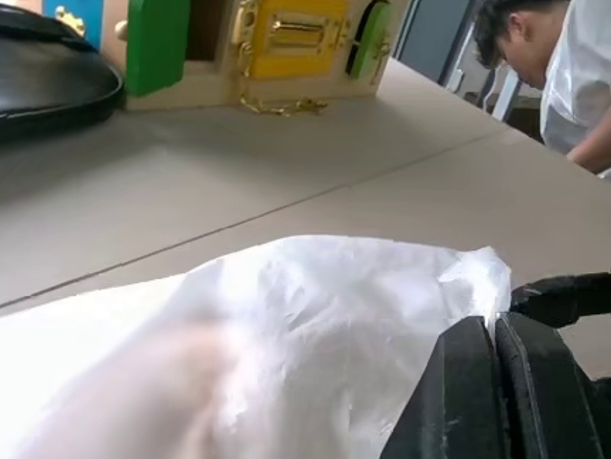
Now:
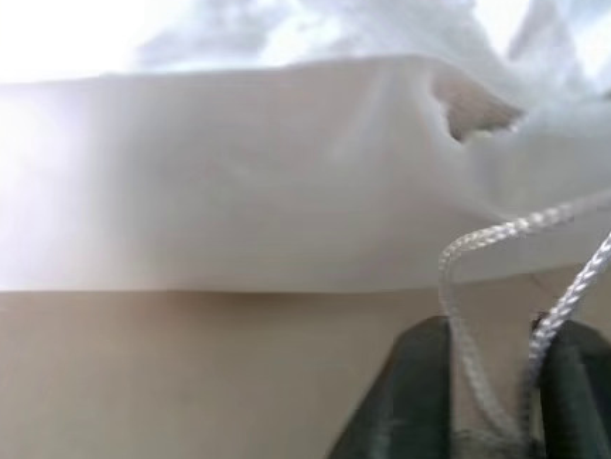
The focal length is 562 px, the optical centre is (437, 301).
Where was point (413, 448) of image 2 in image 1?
on the gripper
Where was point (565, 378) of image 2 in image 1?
on the gripper
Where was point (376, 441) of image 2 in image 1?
on the gripper
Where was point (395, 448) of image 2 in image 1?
on the gripper
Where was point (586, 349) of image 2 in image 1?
on the gripper
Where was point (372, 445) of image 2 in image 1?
on the gripper
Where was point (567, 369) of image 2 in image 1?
on the gripper
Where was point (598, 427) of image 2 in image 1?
on the gripper
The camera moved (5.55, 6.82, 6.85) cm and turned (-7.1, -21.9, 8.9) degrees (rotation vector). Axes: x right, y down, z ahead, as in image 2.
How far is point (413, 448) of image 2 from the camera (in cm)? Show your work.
In image 1: it moves with the camera, so can't triangulate
Depth by eye ≈ 6.5 cm
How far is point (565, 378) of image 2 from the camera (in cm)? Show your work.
In image 1: it moves with the camera, so can't triangulate
Depth by eye ≈ 7.7 cm
